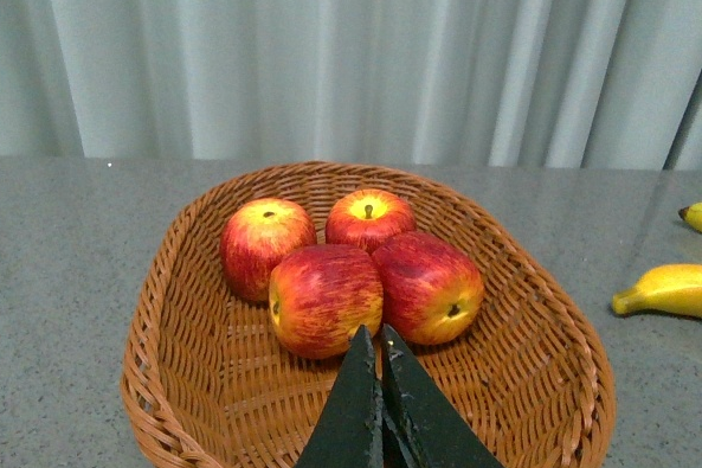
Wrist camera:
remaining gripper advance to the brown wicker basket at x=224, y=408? 3.9 in
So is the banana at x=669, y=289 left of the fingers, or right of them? right
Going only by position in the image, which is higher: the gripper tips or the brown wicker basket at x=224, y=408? the gripper tips
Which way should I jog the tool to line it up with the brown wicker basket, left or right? left
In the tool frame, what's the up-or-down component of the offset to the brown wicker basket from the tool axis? 5.7 in down
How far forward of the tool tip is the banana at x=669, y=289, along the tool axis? 8.2 in
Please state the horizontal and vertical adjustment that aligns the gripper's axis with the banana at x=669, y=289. 10.0 in right, 5.7 in down
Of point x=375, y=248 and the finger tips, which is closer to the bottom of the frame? the finger tips
